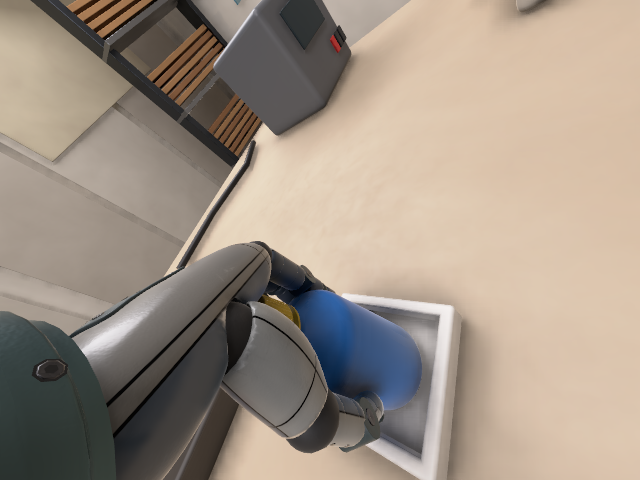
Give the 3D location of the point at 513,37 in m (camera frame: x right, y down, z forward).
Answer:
(0.268, -0.280, 0.340)

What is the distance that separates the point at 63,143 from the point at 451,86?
241.7 centimetres

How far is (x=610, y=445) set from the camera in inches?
4.93

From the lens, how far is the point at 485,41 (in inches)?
14.80

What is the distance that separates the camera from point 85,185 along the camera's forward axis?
177.3cm

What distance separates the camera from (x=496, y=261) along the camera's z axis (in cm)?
20.4

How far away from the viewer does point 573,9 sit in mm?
297

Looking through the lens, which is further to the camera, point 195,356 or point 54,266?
point 54,266

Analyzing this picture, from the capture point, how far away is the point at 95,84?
1835 millimetres

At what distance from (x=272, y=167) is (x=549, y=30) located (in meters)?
0.586

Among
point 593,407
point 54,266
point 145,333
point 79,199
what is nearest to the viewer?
point 145,333

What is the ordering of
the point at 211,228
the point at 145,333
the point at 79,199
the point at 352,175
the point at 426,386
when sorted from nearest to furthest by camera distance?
1. the point at 145,333
2. the point at 426,386
3. the point at 352,175
4. the point at 211,228
5. the point at 79,199

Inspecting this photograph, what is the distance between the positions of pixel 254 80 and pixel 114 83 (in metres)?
2.044

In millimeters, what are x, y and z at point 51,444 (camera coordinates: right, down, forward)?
(-37, 28, 34)

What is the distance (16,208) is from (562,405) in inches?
98.35

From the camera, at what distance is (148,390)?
49 mm

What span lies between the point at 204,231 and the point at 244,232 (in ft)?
0.805

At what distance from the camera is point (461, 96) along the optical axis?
0.343 m

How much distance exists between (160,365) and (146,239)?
240.4 cm

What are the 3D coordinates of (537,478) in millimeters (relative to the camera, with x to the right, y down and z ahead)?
(119, 130, 134)

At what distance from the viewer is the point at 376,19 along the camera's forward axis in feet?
5.599

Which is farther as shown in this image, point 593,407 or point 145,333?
point 593,407

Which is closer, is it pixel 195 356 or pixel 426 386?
pixel 195 356
